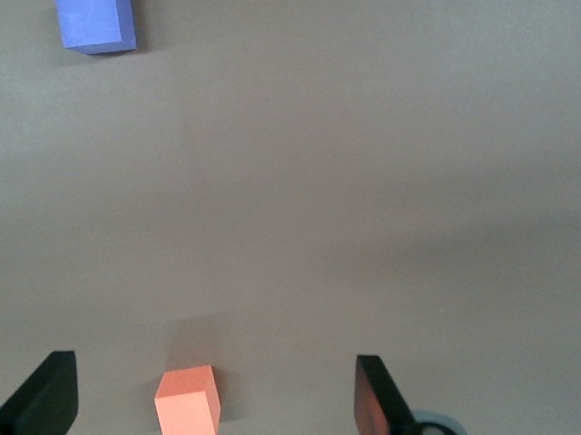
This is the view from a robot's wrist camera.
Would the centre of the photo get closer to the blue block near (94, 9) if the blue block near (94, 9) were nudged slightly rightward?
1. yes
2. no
1
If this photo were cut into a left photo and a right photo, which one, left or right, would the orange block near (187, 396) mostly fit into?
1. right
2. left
2
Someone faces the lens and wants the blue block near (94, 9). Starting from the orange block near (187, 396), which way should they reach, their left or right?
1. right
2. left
1
